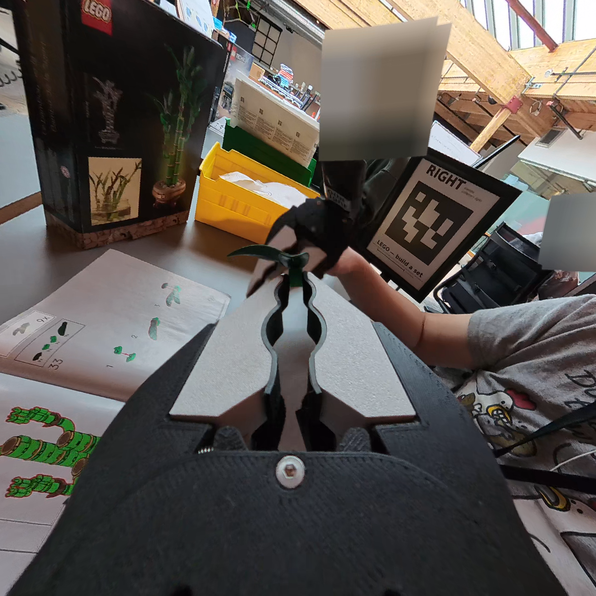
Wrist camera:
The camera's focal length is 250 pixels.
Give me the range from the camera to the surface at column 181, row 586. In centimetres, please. 3.8 cm
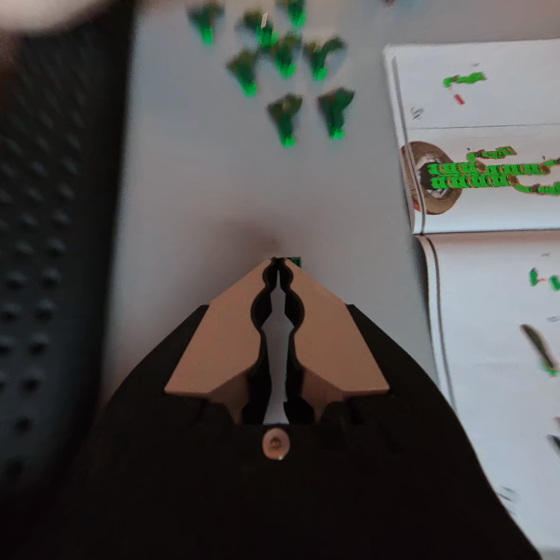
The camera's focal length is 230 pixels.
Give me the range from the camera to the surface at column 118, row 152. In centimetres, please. 20.2 cm
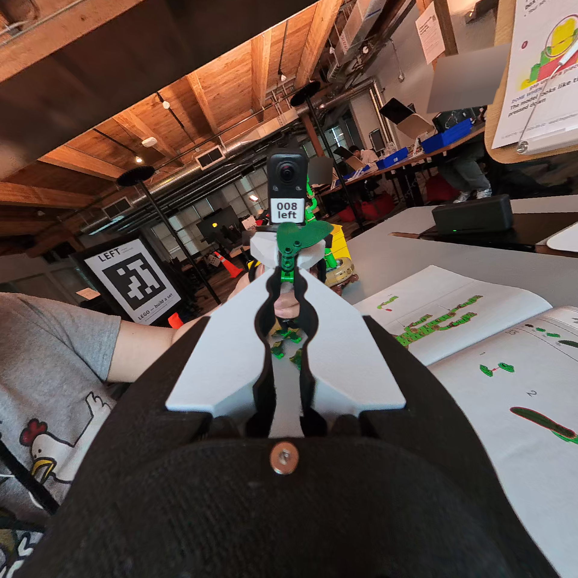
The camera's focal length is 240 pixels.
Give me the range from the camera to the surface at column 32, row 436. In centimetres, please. 28.8 cm
